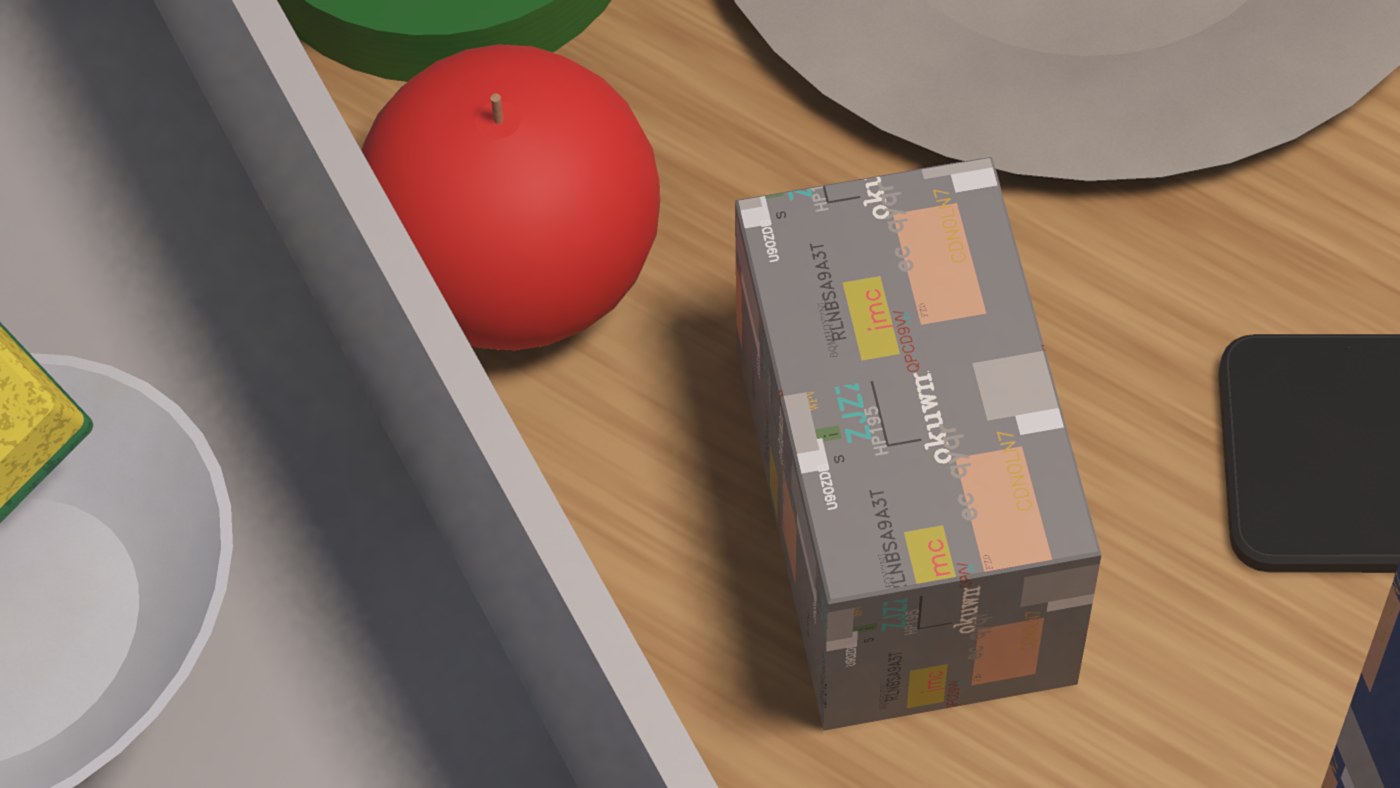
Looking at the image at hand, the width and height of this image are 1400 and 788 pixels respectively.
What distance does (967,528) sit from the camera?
853mm

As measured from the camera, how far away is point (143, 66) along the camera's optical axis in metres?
1.009

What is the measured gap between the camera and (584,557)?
0.801m

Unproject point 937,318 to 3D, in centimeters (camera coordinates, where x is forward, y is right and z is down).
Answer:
(88.1, 5.9, -1.9)

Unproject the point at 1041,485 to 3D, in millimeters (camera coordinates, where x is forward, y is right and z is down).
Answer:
(858, 82, 22)

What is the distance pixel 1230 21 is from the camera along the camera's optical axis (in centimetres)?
100.9

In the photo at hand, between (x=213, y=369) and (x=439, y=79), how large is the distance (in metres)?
0.104

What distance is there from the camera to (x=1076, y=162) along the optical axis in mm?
976

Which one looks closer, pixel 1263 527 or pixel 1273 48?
pixel 1263 527

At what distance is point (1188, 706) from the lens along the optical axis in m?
0.912

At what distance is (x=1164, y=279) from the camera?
973mm

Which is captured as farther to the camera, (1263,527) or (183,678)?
(1263,527)

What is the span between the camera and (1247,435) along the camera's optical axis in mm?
940

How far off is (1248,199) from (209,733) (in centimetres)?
31.9

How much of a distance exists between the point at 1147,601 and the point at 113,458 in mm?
269

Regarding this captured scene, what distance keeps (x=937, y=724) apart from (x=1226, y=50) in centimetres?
22.0

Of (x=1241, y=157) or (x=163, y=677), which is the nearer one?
(x=163, y=677)
